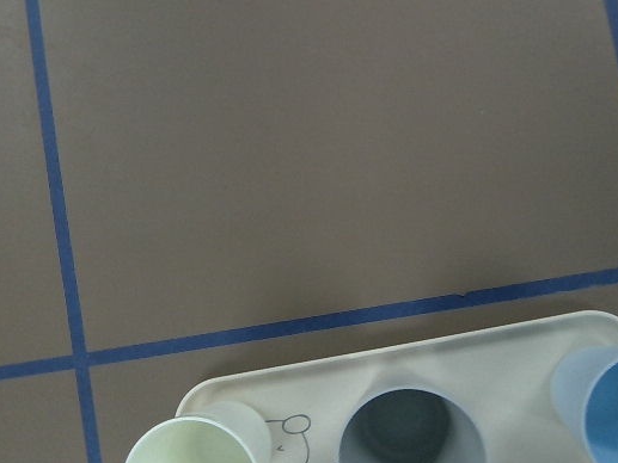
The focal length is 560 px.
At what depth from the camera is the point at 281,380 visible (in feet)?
1.220

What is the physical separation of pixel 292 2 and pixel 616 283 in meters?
0.289

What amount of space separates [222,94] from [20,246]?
182mm

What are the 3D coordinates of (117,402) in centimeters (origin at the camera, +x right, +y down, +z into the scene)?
(-13.3, 12.0, 38.8)

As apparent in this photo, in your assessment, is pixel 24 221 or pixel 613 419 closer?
pixel 613 419

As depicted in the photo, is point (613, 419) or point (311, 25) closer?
point (613, 419)

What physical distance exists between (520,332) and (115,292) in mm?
276

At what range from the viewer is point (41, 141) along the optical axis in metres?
0.408

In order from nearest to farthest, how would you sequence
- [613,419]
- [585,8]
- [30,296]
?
[613,419], [585,8], [30,296]

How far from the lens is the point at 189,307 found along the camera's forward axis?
38.6cm

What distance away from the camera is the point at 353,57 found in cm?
38.6

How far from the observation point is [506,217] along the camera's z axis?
366 millimetres

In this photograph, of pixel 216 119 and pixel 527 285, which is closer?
pixel 527 285

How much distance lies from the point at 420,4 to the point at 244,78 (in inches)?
5.18

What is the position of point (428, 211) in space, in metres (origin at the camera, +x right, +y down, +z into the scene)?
(0.080, -0.013, 0.372)

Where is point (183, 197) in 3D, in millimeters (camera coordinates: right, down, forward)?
(-88, -24, 393)

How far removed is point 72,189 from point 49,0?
14.2cm

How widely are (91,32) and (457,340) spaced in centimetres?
33.8

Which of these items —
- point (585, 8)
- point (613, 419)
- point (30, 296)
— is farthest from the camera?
point (30, 296)

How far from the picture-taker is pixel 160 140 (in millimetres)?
398

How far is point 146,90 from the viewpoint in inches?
15.81

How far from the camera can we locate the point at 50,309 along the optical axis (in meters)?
0.398

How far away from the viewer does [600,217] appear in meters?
0.359
